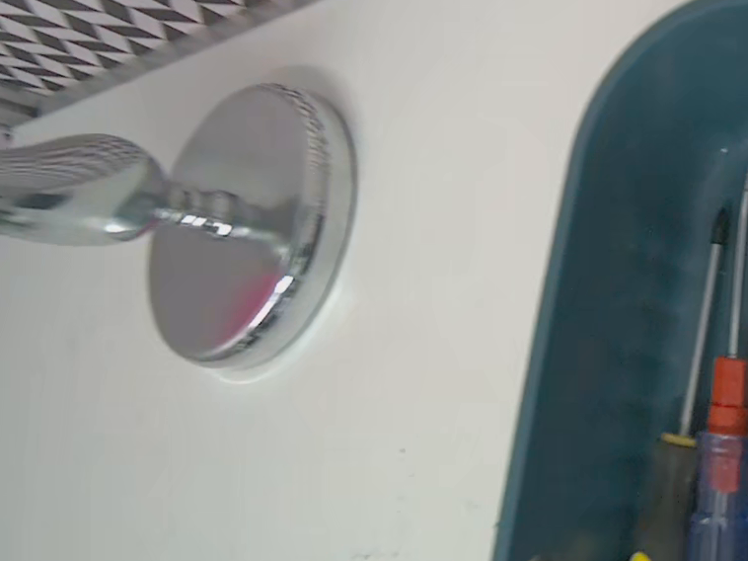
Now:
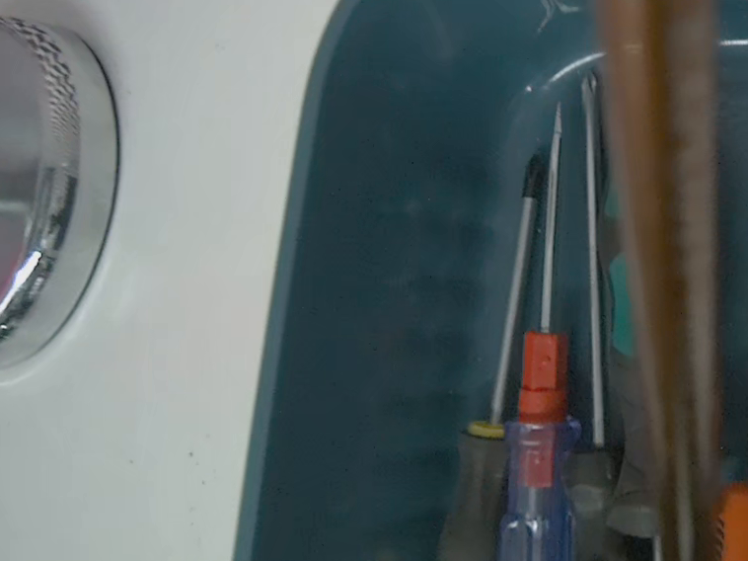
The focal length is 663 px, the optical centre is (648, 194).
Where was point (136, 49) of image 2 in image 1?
[369, 112]
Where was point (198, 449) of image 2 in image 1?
[407, 447]
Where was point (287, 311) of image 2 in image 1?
[549, 318]
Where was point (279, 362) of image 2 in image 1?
[541, 359]
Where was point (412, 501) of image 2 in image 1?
[616, 494]
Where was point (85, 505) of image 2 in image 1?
[306, 488]
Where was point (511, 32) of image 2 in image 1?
[714, 106]
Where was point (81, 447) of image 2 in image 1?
[305, 439]
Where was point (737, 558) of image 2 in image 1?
out of view
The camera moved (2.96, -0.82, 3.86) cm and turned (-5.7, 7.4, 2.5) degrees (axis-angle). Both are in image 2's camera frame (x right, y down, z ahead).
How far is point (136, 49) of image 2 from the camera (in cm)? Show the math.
Same point in image 1: (369, 112)
Lens distortion: small, but non-square pixels can throw off triangulation
Depth by eye ≈ 29.9 cm
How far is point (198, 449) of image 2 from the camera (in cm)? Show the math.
Same point in image 1: (407, 447)
Lens distortion: small, but non-square pixels can throw off triangulation
Depth by eye ≈ 25.1 cm
